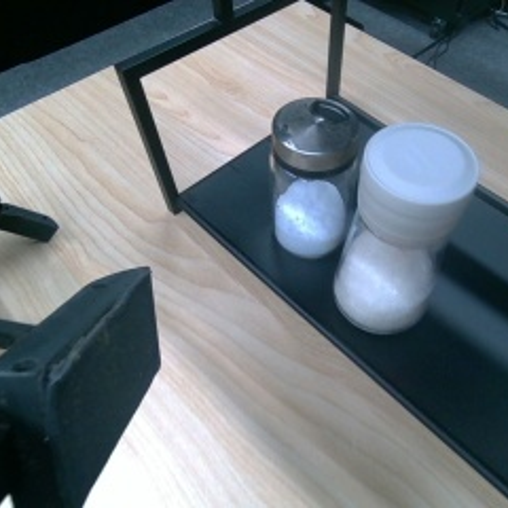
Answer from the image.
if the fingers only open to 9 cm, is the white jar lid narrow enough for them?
Yes
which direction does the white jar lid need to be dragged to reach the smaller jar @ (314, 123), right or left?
Left
